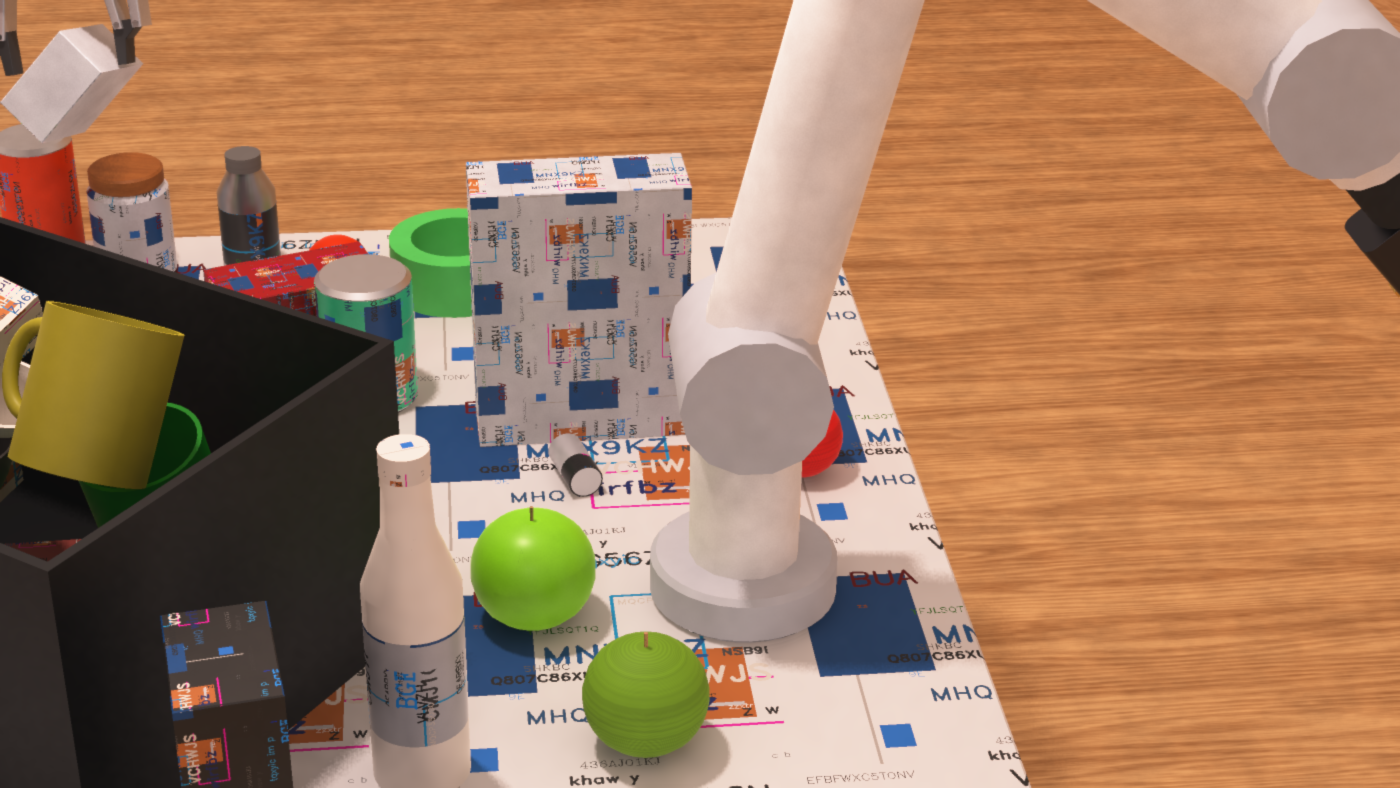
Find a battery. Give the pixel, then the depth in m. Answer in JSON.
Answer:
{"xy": [575, 465], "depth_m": 1.689}

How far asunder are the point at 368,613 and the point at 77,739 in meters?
0.177

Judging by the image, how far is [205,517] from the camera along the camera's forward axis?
1323mm

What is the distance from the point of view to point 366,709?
1475mm

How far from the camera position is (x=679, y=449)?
175.8 cm

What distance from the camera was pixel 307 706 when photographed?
1.467 metres

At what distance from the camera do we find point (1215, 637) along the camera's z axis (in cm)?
258.9

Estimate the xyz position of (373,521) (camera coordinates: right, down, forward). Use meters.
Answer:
(-0.209, 0.082, 1.477)

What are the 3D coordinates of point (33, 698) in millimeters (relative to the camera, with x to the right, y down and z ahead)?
(-368, 168, 1276)

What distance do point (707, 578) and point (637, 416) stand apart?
0.807ft

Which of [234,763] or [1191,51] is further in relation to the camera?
[1191,51]

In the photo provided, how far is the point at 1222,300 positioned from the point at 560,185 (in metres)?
1.839

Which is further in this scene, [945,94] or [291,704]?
[945,94]

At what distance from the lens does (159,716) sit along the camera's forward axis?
52.58 inches

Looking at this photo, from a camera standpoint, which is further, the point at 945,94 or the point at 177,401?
the point at 945,94

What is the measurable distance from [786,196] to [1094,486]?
1.534m

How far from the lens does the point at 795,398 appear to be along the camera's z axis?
1460 mm

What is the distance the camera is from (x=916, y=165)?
369.6cm
